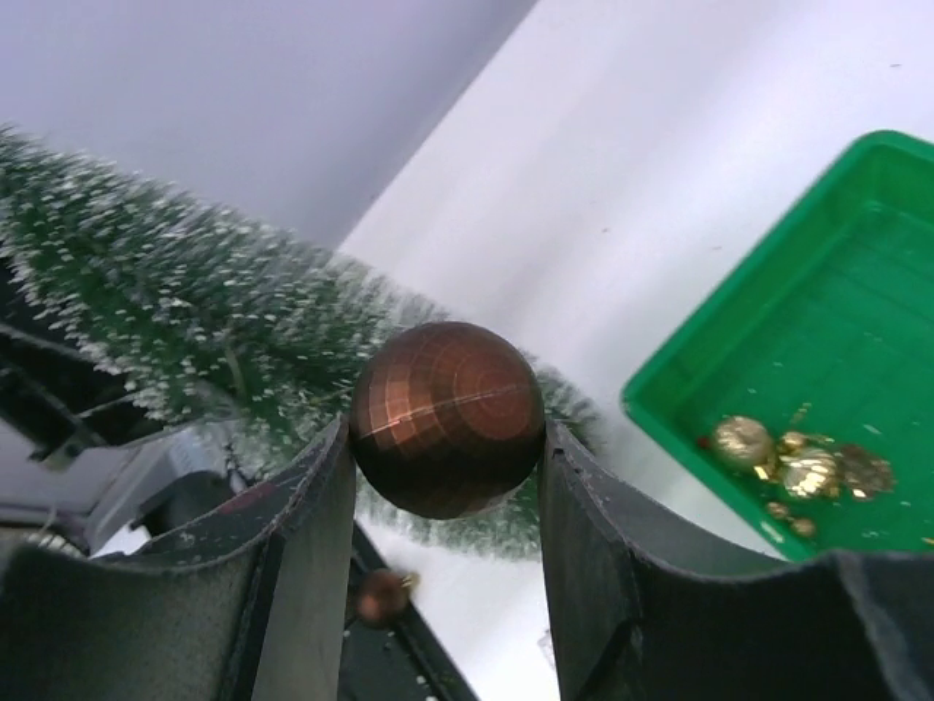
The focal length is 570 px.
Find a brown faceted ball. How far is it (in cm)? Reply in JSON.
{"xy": [445, 408], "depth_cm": 12.7}
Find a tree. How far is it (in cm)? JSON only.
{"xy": [108, 251], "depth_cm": 20.0}
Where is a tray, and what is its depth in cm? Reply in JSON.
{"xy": [822, 320], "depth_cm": 39.7}
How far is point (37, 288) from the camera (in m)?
0.217
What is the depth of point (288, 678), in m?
0.077
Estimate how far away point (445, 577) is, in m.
0.474
